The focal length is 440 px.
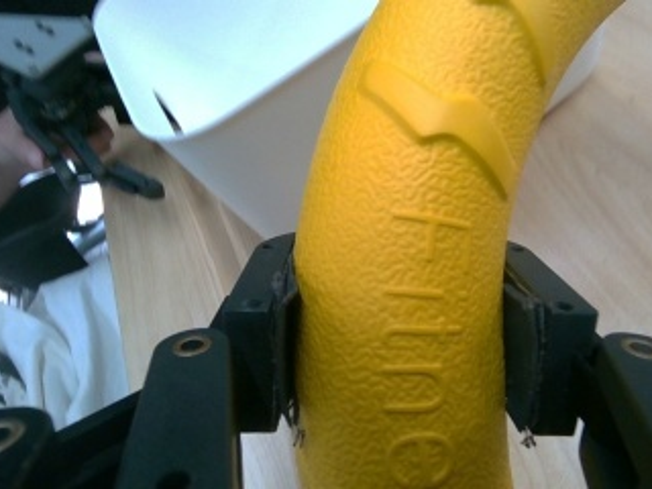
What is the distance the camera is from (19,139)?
36.0 cm

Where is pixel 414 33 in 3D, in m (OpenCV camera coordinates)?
(0.014, -0.033, 0.069)

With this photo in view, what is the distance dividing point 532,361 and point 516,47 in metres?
0.051

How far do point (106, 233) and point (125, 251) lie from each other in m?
0.038

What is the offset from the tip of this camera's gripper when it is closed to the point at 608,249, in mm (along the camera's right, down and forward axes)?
(136, -4, 117)

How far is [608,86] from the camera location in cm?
27.6

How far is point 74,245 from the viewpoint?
0.533 m

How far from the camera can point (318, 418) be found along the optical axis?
0.078m

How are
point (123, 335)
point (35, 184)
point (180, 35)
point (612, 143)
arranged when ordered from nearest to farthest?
1. point (612, 143)
2. point (180, 35)
3. point (123, 335)
4. point (35, 184)

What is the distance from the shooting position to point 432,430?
0.071 m

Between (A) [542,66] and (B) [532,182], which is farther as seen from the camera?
(B) [532,182]

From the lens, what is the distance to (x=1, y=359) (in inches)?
17.97

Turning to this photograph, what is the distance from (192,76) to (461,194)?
287 mm

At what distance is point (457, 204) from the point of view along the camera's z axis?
69mm

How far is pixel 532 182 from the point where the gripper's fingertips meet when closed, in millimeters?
195

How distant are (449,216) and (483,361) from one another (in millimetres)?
26

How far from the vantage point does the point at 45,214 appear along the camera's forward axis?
506mm

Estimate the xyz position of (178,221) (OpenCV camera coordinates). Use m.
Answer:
(-0.123, -0.020, 0.381)

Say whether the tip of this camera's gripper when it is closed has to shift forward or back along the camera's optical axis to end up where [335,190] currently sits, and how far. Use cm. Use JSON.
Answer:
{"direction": "back", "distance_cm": 3.7}

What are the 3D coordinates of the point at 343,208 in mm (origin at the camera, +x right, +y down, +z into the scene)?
(3, -6, 73)

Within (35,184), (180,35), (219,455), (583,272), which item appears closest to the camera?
(219,455)

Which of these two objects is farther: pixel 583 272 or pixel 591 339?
pixel 583 272

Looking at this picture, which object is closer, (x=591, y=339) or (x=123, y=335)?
(x=591, y=339)

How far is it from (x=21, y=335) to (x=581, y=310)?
532mm

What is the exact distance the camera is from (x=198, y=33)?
30.5 cm

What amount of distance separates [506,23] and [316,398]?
0.225ft

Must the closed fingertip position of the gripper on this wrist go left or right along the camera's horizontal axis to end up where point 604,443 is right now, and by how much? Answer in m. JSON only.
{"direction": "right", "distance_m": 0.027}
